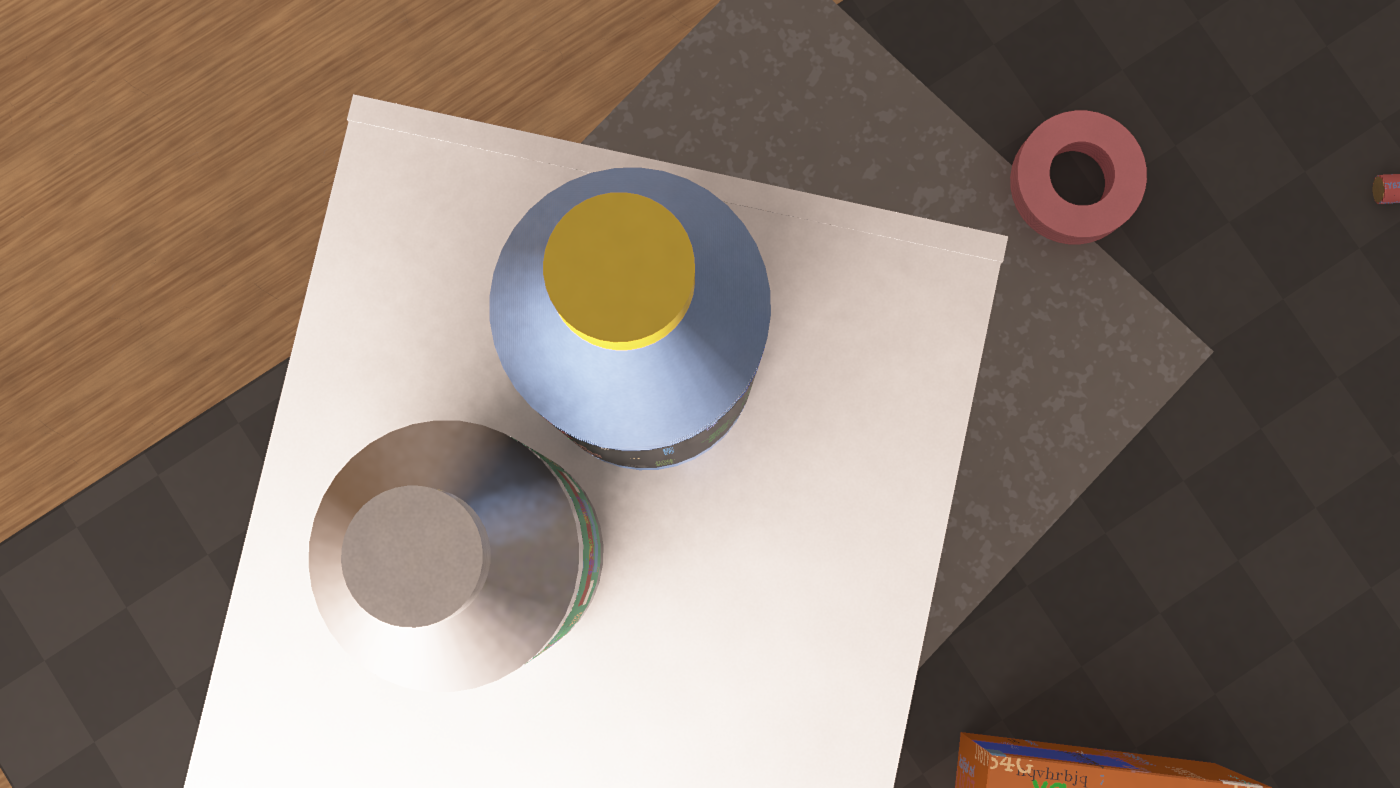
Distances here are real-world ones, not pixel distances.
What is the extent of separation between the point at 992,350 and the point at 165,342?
1.028m

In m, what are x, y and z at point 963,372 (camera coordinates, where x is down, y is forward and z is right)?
(-0.006, 0.476, 0.079)

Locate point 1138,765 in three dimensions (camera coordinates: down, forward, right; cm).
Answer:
(16.7, 70.8, 19.7)

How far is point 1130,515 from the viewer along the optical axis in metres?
0.773

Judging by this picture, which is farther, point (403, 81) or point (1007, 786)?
point (403, 81)

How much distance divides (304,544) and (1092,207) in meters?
0.450

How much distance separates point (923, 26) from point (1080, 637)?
314 mm

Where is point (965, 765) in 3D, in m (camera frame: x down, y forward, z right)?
(0.174, 0.740, 0.124)

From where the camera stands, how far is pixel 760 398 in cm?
47.5

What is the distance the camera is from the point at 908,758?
76.2 cm

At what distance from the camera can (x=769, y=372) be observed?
0.476 metres

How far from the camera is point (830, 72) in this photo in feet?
2.605

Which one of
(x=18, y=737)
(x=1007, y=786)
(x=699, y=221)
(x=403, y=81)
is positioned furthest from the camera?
(x=403, y=81)

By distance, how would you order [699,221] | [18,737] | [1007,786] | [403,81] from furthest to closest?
[403,81] → [18,737] → [1007,786] → [699,221]

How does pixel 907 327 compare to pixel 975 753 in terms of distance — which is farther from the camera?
pixel 975 753

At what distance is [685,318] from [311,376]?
185 millimetres

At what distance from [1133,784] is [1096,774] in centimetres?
1.6

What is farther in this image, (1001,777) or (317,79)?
(317,79)

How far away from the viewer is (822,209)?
0.480 metres

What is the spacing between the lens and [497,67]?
1584mm

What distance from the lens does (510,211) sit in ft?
1.577

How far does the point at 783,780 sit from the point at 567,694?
0.225 feet

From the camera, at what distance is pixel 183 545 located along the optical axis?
2.532 feet
